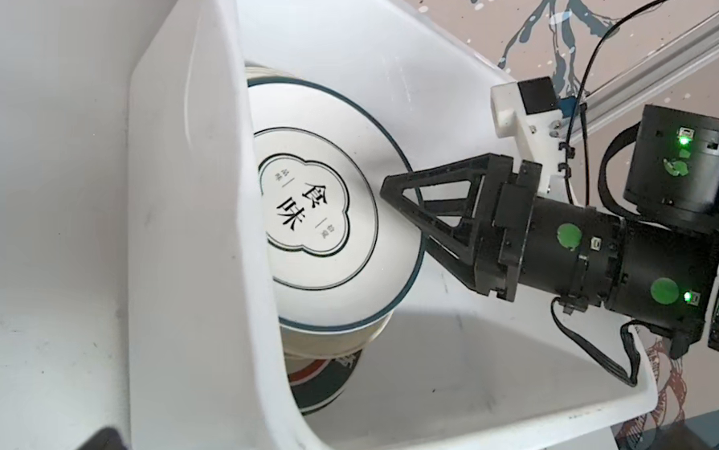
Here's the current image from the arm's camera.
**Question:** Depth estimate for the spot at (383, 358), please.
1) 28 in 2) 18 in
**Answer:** 2

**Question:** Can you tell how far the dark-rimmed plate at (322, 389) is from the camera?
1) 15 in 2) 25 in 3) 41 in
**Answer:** 1

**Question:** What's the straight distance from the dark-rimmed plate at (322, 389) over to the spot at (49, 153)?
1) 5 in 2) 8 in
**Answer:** 2

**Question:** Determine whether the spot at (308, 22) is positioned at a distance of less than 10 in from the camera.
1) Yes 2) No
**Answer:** 2

